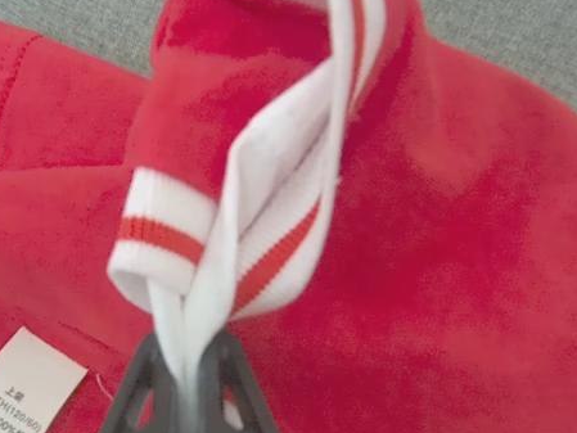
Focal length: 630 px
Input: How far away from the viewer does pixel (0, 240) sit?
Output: about 14 centimeters
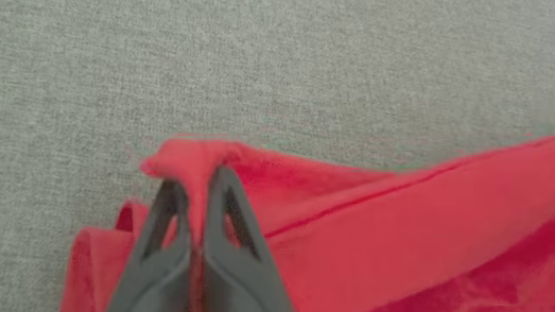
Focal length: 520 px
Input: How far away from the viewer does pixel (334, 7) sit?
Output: about 22 centimeters
